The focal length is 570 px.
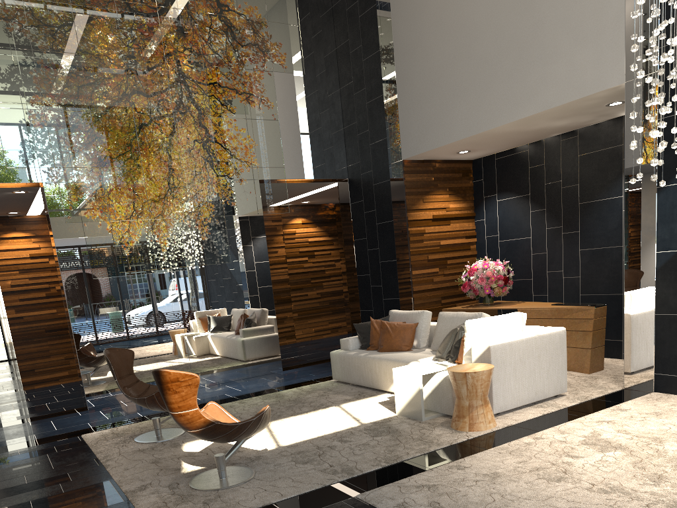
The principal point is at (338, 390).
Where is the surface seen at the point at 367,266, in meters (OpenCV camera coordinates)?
(0.46, -1.96, 8.94)

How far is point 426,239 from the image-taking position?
8.15m

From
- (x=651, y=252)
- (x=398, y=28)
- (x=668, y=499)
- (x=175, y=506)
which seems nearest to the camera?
(x=668, y=499)

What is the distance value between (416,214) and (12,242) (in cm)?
645

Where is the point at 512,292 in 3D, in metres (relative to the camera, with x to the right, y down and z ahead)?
(2.51, -1.42, 8.26)

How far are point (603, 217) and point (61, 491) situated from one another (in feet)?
21.4

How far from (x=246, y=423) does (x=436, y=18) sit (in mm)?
5704

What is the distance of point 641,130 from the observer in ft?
11.6

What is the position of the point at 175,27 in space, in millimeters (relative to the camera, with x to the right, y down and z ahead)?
(-1846, -4117, 6459)

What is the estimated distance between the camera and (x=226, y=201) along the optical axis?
7.02m

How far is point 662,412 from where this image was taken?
15.6 feet

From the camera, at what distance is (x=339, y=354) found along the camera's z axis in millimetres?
7209

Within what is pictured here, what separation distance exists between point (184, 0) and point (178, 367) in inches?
172

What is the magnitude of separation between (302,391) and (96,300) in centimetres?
288

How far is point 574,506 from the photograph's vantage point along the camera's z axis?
127 inches

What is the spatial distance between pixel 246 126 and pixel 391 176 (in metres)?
2.15

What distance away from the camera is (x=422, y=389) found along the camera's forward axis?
5.18 metres

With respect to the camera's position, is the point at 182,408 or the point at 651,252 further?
the point at 651,252

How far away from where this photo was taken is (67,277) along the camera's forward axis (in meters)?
7.03

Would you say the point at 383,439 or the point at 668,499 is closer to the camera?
the point at 668,499

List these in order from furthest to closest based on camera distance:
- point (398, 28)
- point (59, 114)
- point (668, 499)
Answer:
point (398, 28) > point (59, 114) > point (668, 499)

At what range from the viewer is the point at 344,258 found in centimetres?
1245
